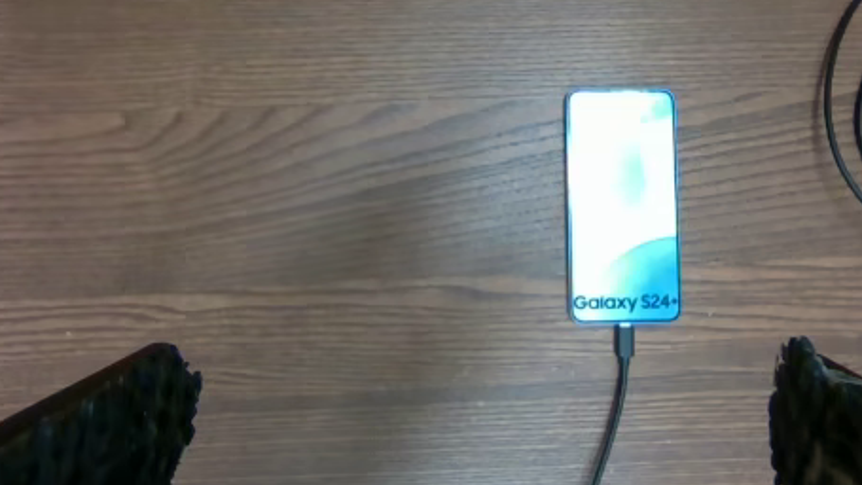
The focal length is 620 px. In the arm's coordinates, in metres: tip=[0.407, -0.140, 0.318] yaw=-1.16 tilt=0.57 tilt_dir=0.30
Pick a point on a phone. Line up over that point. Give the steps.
Phone: at (622, 122)
Going straight down, the gripper lands at: (452, 266)
Gap right in the picture ≈ 0.113 m
Gap up in the picture ≈ 0.098 m
Picture right, in the arm's axes = (cos(yaw), sin(yaw)) = (cos(-1.16), sin(-1.16)) = (0.399, -0.917)
Picture up, in the arm's axes = (-sin(yaw), cos(yaw)) = (0.917, 0.399)
Move = gap right × picture right + gap up × picture up = 0.113 × (0.399, -0.917) + 0.098 × (0.917, 0.399) = (0.135, -0.065) m
New position = tip + move = (0.407, -0.140) + (0.135, -0.065) = (0.542, -0.205) m
Length of the move = √(0.135² + (-0.065)²) = 0.150 m
Lined up already (within 0.02 m)? 0.150 ≥ 0.02, so no
